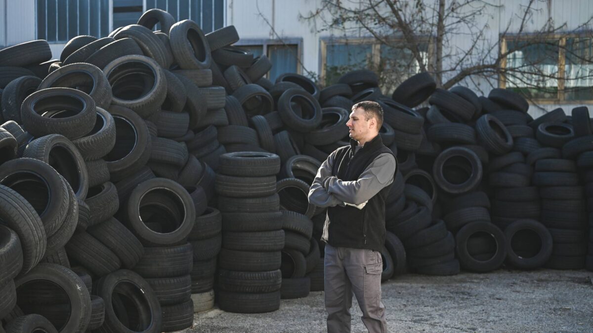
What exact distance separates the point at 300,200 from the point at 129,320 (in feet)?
10.3

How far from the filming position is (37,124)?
268 inches

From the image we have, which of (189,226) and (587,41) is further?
(587,41)

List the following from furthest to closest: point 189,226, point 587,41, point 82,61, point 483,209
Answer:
point 587,41, point 483,209, point 82,61, point 189,226

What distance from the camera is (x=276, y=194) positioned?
27.1ft

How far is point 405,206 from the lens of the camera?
1046 centimetres

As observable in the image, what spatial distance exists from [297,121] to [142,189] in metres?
3.39

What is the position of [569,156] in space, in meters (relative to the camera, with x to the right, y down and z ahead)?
(4.07, -0.15, 11.02)

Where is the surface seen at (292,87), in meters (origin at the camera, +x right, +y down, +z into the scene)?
(-0.06, -1.20, 11.22)

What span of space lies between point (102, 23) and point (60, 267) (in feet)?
45.9

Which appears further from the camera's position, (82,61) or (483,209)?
(483,209)

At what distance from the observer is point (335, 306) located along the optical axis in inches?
215

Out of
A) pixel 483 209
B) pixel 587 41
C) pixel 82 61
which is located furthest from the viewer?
pixel 587 41

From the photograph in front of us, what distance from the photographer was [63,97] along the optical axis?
746cm

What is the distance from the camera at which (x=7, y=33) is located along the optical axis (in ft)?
61.8

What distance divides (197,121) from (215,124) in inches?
15.9

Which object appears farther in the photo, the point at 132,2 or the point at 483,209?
the point at 132,2

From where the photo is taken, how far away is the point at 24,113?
689 cm

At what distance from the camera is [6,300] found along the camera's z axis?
490 centimetres

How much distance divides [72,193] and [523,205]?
23.7ft

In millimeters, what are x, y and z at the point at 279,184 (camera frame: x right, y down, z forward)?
(-199, 220, 8883)

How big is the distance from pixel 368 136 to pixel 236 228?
2898 mm

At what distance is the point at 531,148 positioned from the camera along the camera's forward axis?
11.5 meters
